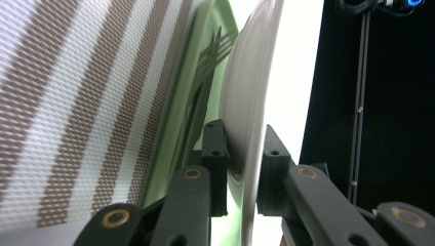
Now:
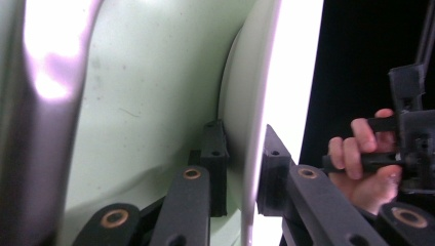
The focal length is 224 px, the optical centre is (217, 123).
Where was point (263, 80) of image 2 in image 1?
moved
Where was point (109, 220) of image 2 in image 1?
on the gripper
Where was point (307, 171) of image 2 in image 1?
on the gripper
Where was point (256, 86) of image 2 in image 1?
moved
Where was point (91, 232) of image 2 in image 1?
on the gripper
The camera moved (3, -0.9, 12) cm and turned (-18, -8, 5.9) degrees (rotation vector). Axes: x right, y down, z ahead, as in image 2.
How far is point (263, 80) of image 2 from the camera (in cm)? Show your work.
Same point in image 1: it moved, so can't triangulate
Estimated depth ≈ 6.4 cm
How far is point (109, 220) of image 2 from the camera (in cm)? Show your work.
Same point in image 1: it moves with the camera, so can't triangulate
Estimated depth ≈ 5.4 cm
